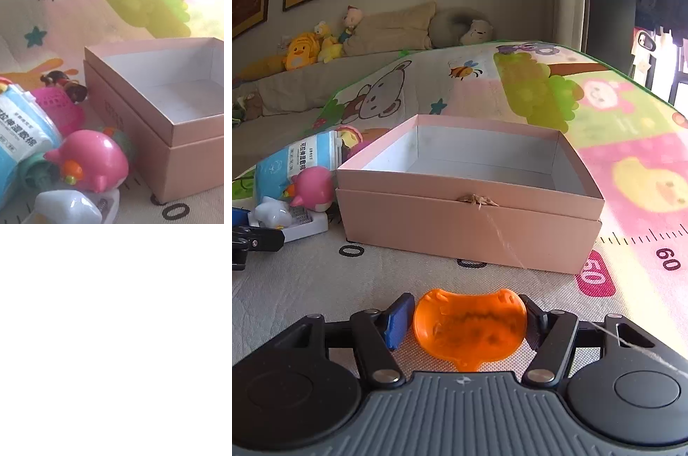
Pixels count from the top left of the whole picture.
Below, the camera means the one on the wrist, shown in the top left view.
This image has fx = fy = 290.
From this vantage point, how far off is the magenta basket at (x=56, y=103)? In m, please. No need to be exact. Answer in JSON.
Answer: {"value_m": 0.31}
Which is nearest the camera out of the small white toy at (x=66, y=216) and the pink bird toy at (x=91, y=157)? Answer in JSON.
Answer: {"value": "small white toy"}
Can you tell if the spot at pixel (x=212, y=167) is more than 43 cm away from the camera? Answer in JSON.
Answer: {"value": false}
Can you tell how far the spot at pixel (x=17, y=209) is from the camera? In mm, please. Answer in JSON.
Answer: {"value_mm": 205}
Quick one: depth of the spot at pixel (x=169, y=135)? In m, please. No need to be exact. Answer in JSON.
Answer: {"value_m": 0.19}
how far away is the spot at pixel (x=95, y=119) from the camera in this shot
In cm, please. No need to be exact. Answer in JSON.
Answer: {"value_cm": 32}
